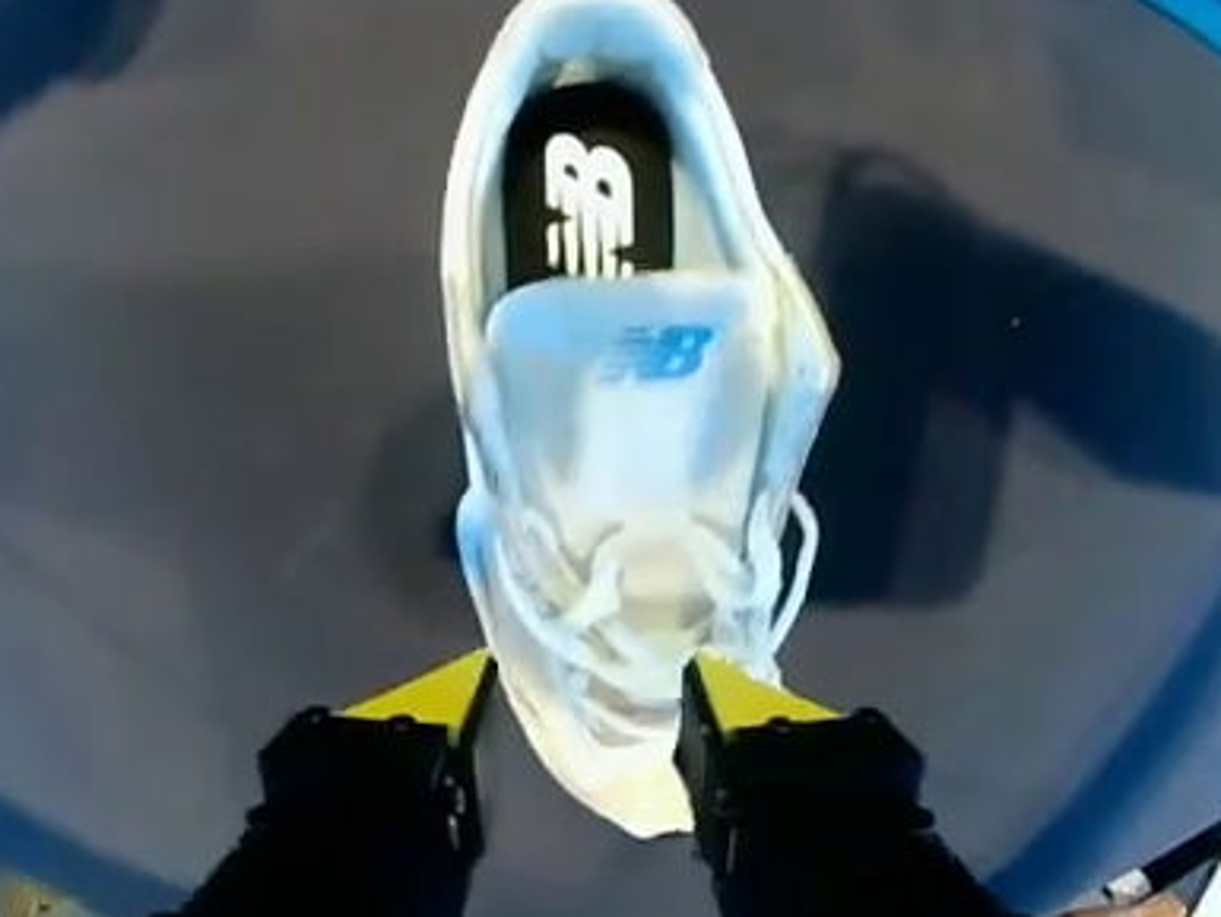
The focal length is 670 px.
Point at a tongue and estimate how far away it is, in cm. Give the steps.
Location: (629, 379)
Opposite edges: (499, 424), (765, 407)
Apparent size = √((765 - 499)² + (424 - 407)²) = 267 px
Real size ≈ 6.1 cm
Distance from the camera = focal length · real size / apparent size = 670 · 6.1 / 267 = 15.3 cm
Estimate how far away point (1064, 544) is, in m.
0.28
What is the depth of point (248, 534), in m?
0.25
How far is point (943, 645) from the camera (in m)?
0.28
